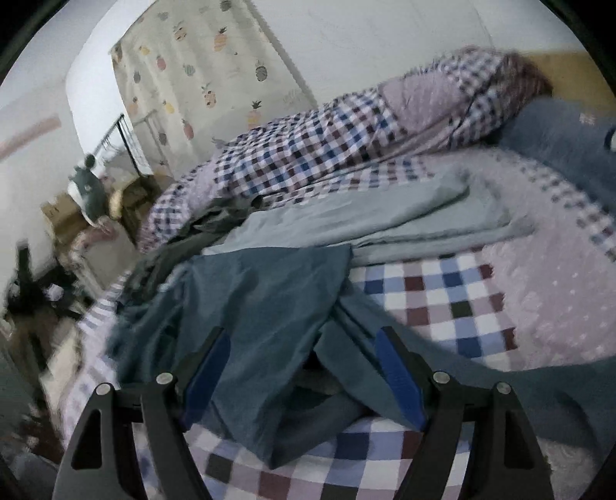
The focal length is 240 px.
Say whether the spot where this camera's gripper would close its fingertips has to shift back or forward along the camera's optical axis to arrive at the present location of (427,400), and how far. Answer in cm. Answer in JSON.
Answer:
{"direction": "back", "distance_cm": 7.0}

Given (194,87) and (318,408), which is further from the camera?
(194,87)

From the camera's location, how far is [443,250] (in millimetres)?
268

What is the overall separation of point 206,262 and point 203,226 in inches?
8.64

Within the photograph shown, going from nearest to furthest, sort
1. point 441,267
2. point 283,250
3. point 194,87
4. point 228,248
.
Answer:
point 441,267, point 283,250, point 228,248, point 194,87

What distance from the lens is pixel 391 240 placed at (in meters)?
0.32

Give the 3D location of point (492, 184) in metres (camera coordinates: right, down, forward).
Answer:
(0.376, -0.164, 0.339)

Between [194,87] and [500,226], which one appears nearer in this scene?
[500,226]

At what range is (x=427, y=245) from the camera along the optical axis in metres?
0.28

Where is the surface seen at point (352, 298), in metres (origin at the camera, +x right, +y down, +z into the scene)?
(0.053, 0.035, 0.256)

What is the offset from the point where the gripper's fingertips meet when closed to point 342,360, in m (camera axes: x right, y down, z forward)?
(0.032, 0.045, 0.062)

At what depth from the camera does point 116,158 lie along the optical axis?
1230 millimetres

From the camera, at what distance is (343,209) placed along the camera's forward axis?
445 mm

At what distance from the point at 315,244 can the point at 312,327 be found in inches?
6.85

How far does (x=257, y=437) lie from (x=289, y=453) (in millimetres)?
28

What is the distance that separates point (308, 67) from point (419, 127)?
2.318 ft

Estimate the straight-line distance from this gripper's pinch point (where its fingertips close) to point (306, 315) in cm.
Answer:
10.8

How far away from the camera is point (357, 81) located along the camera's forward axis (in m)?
0.83

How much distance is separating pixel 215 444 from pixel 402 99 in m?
0.82

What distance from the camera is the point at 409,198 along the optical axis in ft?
1.22

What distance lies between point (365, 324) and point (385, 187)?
0.37 metres

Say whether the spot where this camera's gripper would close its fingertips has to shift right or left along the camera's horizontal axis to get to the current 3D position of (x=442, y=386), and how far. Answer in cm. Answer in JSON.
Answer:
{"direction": "right", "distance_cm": 4.4}

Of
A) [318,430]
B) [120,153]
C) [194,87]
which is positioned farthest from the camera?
[120,153]

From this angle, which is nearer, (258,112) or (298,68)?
(298,68)

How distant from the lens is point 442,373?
0.07 metres

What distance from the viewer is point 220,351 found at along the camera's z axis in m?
0.09

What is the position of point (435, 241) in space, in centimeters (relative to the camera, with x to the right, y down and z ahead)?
(17.9, -3.4, 28.7)
